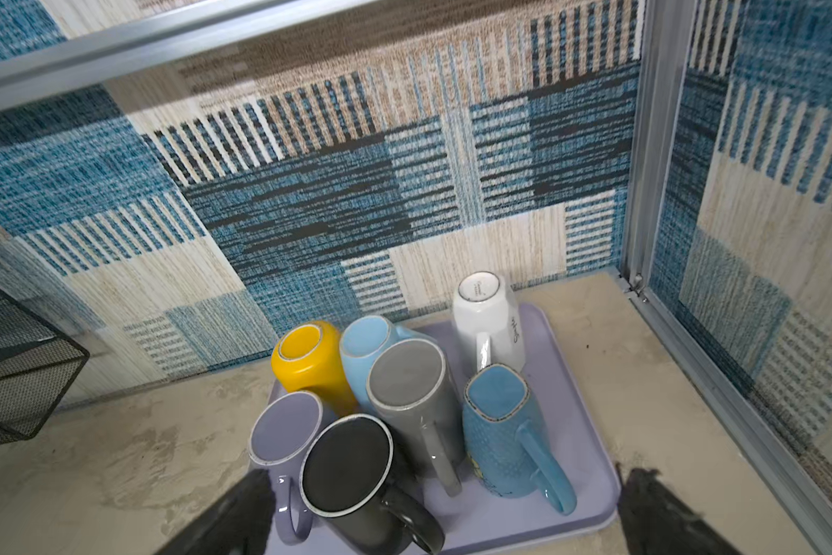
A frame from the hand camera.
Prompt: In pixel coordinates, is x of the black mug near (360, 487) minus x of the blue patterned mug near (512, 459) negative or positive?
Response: Negative.

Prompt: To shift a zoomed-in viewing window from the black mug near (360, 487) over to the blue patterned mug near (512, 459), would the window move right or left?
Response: Right.

